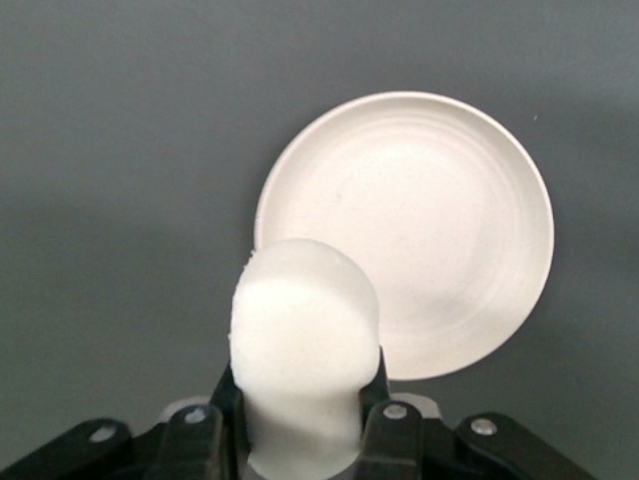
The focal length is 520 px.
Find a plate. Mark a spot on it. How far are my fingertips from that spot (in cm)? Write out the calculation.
Where the fingertips would meet: at (309, 397), depth ≈ 16.4 cm
Plate: at (407, 180), depth ≈ 35.2 cm
Ahead = object depth - fingertip depth = 35.2 - 16.4 = 18.8 cm
Right of the fingertips ≈ 5.5 cm
Down from the fingertips ≈ -7.7 cm
Distance = √(ahead² + right² + down²) = √(18.8² + 5.5² + (-7.7)²) = 21.0 cm
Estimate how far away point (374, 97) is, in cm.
32.8
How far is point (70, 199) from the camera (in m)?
0.375
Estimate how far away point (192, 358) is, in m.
0.395
